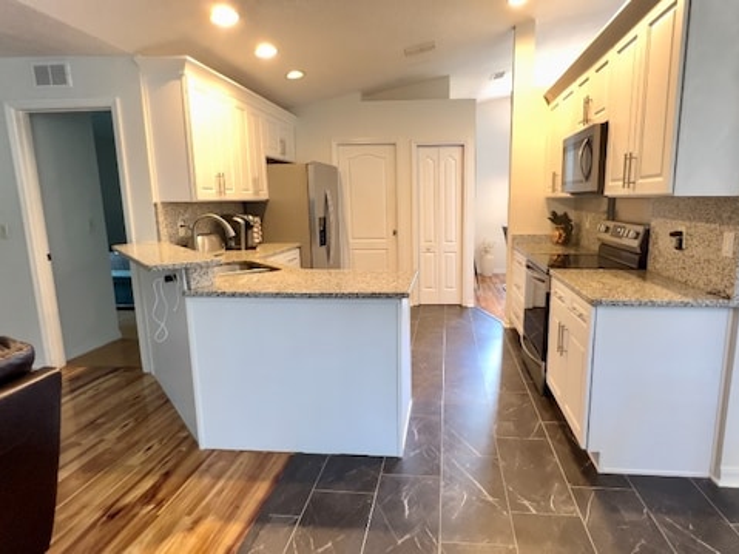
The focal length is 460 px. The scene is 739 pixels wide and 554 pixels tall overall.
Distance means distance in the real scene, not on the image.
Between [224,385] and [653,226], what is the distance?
8.93 feet

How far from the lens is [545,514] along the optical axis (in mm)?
1964

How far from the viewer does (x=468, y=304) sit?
5540mm

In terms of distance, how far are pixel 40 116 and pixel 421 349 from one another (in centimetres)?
354

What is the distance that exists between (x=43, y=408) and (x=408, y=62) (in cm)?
414

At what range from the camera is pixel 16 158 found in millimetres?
3483

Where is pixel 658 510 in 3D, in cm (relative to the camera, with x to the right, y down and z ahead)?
(130, 105, 194)

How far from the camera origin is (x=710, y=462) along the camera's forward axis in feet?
6.89

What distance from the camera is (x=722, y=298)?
6.47 feet

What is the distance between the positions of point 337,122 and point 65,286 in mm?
3210

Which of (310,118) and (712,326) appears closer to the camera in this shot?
(712,326)

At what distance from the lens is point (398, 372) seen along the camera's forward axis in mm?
2319

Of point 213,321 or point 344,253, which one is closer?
point 213,321

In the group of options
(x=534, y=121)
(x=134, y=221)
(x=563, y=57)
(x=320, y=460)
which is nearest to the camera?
(x=320, y=460)

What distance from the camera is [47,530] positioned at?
5.96 ft

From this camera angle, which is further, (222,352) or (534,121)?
(534,121)

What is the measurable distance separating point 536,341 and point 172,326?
238 cm

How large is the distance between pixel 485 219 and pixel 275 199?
431 cm

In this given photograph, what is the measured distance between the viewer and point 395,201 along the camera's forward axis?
5.55 meters

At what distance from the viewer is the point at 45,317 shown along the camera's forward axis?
371 cm

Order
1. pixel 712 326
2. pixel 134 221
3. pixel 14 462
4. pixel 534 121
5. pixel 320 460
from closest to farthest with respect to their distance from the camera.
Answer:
1. pixel 14 462
2. pixel 712 326
3. pixel 320 460
4. pixel 134 221
5. pixel 534 121

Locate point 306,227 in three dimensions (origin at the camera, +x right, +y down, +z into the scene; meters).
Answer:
(-0.62, -0.49, 4.63)

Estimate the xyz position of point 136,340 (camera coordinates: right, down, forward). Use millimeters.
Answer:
(-2196, 601, 4532)
